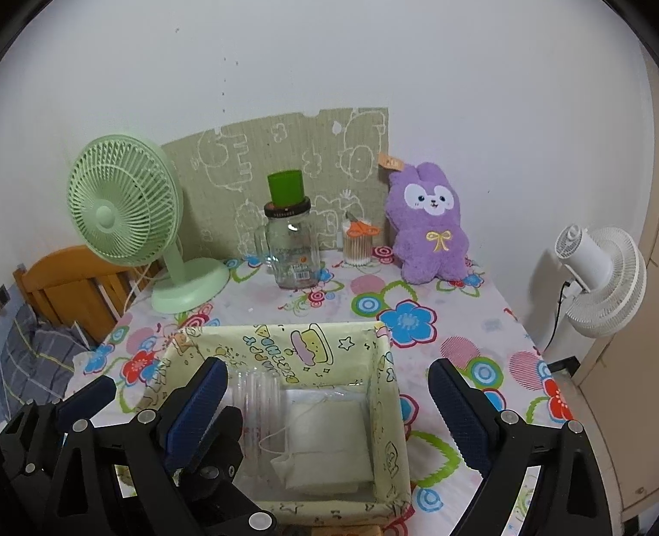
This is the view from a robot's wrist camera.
Operator: Would you say the surface at <327, 511> sits under 20 cm away from the camera? Return a boolean.
Robot: True
Operator: Which is closer to where the photo was taken from, the surface at <492, 334> or the surface at <345, 196>?
Robot: surface at <492, 334>
Operator: What's the camera depth reading for the surface at <441, 288> (cm)? Just the number.
Robot: 40.3
Operator: What's the range from the camera to the surface at <496, 109> (cm)? Just the number.
Robot: 39.2
Operator: Find the distance between the surface at <496, 109> and the surface at <227, 447>. I need it in cm. Just the number.
Robot: 63.2
Operator: Who is nearer to the camera, the surface at <522, 316> or the surface at <227, 447>?
Robot: surface at <227, 447>
